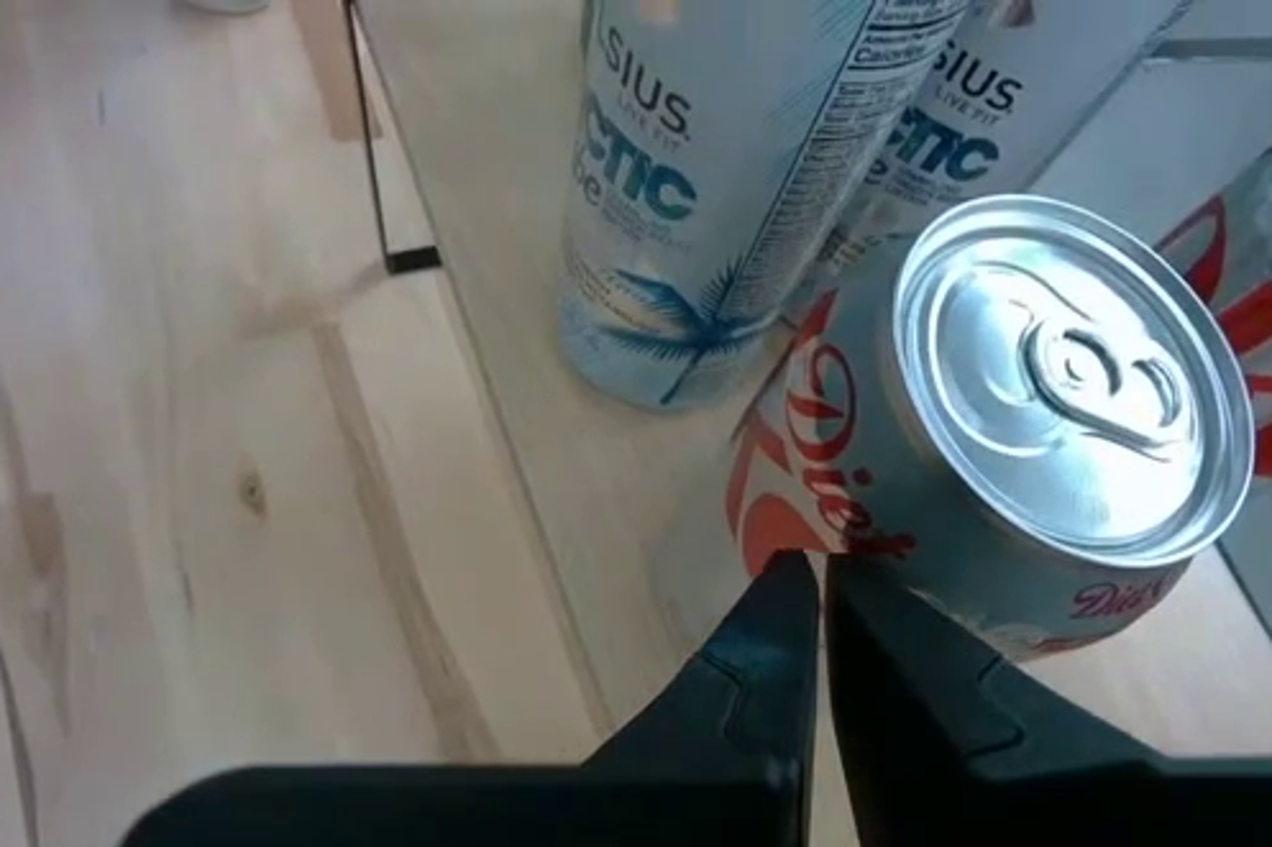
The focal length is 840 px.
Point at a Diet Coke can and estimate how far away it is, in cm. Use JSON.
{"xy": [994, 436], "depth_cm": 10.2}
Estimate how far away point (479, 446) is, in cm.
35.5
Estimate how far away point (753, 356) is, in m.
0.214
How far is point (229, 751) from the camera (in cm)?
28.6
